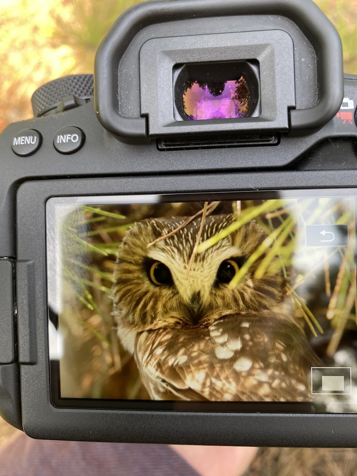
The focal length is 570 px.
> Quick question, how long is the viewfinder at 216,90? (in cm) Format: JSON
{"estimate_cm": 1.8}
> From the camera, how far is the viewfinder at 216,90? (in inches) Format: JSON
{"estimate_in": 4.8}
